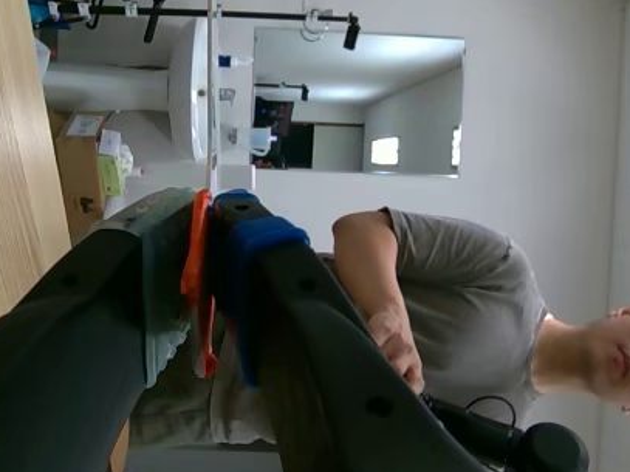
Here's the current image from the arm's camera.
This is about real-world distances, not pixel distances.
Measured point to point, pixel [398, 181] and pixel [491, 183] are 0.38 m apart.
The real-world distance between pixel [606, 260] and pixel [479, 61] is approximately 0.97 m.
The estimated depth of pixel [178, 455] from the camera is 1.10 m.
